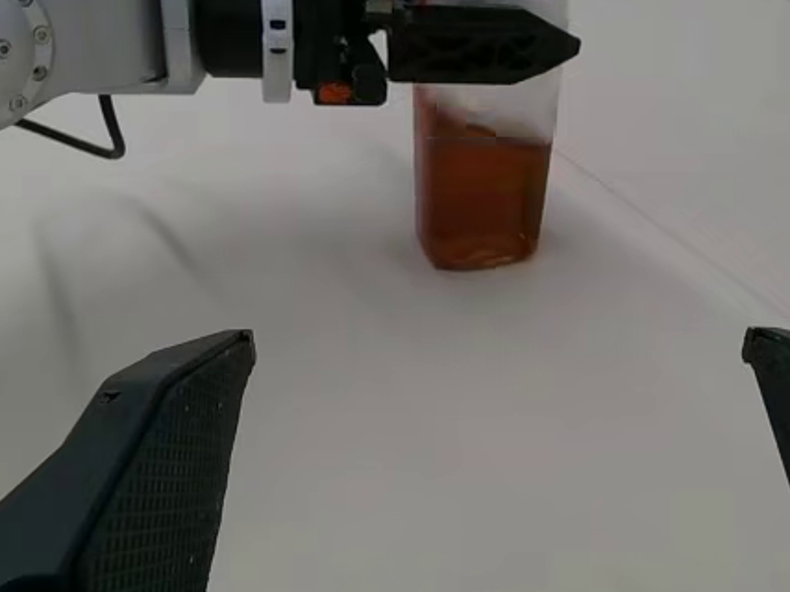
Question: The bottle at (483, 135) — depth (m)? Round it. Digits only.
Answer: 0.30

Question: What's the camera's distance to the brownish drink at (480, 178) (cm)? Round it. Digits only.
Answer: 32

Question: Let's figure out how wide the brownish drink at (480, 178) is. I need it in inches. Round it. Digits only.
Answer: 2

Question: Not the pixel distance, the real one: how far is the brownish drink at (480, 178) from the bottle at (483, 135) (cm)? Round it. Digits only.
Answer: 2

